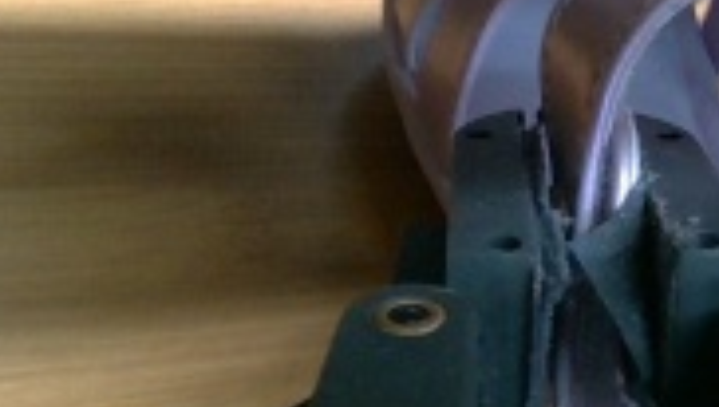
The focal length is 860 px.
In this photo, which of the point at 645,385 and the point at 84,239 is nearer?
the point at 645,385

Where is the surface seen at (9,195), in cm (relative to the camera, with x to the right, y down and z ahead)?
(-5.6, -0.2, 14.9)

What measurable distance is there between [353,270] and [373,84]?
4.9 cm

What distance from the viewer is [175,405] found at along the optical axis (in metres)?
0.13

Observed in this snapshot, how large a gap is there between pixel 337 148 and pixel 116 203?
0.04 metres

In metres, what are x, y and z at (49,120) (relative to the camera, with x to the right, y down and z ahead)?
(-0.054, -0.015, 0.161)

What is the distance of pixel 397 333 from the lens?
0.07m

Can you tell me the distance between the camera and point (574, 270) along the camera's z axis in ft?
0.29

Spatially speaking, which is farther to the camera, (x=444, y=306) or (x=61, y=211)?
(x=61, y=211)

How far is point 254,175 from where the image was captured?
0.16 meters

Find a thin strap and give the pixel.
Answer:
(590, 100)

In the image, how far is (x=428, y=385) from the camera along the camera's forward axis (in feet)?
0.21

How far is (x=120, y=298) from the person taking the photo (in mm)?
140

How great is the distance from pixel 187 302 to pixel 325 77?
6.1 cm

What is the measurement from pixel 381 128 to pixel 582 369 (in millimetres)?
92

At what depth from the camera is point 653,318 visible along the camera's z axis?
82 millimetres

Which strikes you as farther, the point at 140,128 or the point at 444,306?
the point at 140,128

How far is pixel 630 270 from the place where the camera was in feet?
0.28
